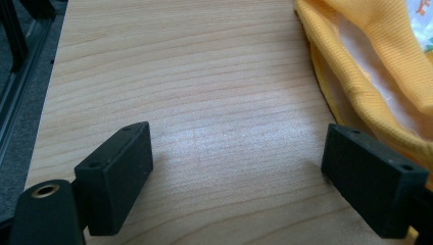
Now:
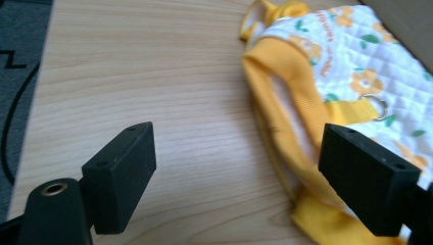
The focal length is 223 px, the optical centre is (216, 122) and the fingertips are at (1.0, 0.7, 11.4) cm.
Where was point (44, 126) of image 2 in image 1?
[60, 108]
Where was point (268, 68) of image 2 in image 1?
[335, 9]
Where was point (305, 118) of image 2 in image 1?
[398, 75]
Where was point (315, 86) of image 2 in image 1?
[409, 28]
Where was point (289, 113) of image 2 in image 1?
[371, 71]
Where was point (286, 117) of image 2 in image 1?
[368, 76]
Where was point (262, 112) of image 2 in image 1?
[333, 70]
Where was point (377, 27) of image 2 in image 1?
out of view
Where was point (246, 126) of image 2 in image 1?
[306, 94]
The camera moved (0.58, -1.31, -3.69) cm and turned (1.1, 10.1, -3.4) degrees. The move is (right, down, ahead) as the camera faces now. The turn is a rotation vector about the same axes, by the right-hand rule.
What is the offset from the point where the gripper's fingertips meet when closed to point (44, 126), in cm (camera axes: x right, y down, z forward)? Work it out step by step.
Match in image 1: (60, 108)
Lens distortion: small
With the camera's turn undone = (60, 108) rotated by (-1.1, -10.1, 3.4) degrees = (-6, 98)
Disparity in x = -6 - 44 = -50 px
Pixels from centre = -6 - 216 = -222 px
Depth = (focal length * move right - pixels from centre * move ahead) / disparity = (223 * 0.58 - (-222) * (-3.69)) / (-50) = (129.34 - 819.18) / (-50) = -689.84 / (-50) = 13.8 cm
Right of the camera ~ -10.8 cm
Down from the camera ~ 0.2 cm
From the fingertips = (right, down, depth) - fingertips = (-10.8, 0.2, 13.8) - (1.0, 0.7, 11.4) = (-11.8, -0.5, 2.4) cm
If I closed now, would that point be between the fingertips? no
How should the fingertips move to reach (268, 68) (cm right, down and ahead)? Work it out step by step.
Match in image 1: (335, 9)
Lens distortion: small
With the camera's turn undone = (335, 9) rotated by (-1.1, -10.1, 3.4) degrees = (293, 28)
Disparity in y = 28 - 68 = -40 px
Pixels from centre = 28 - 122 = -94 px
Depth = (focal length * move down - pixels from centre * move ahead) / disparity = (223 * (-1.31) - (-94) * (-3.69)) / (-40) = (-292.13 - 346.86) / (-40) = -638.99 / (-40) = 16.0 cm
Right of the camera = (x - centre x) * depth / focal length = (268 - 216) * 16.0 / 223 = 3.7 cm
Down from the camera = (y - centre y) * depth / focal length = (68 - 122) * 16.0 / 223 = -3.9 cm
From the fingertips = (right, down, depth) - fingertips = (3.7, -3.9, 16.0) - (1.0, 0.7, 11.4) = (2.7, -4.6, 4.6) cm
If I closed now, would that point be between the fingertips? no
